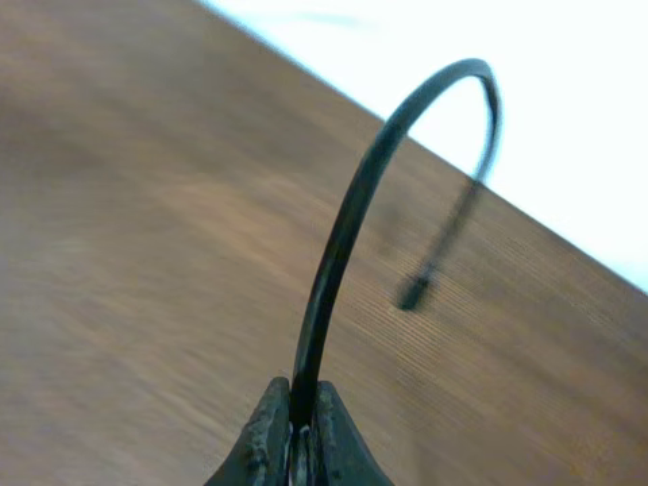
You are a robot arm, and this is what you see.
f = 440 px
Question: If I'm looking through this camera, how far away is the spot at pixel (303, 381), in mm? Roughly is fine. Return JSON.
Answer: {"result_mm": 96}

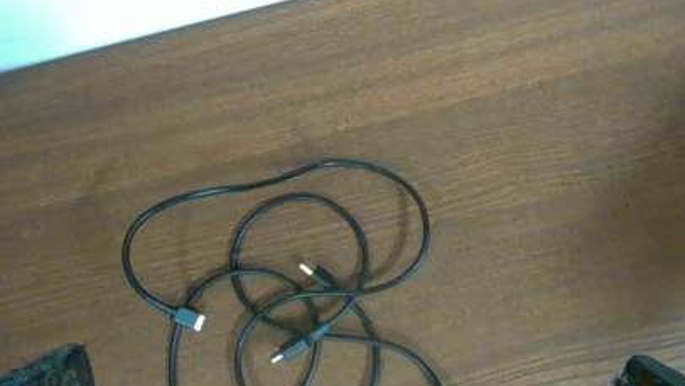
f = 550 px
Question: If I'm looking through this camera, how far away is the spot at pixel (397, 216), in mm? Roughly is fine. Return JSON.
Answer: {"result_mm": 488}

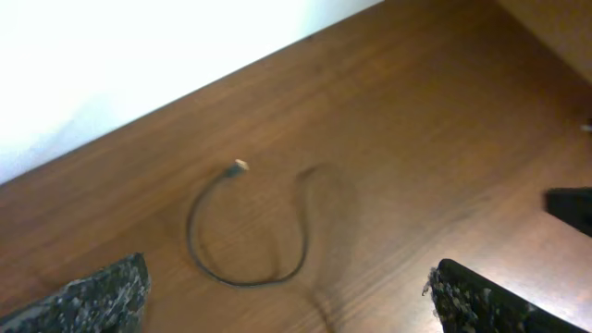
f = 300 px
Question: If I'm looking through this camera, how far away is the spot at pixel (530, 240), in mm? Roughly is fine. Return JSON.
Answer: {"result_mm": 469}

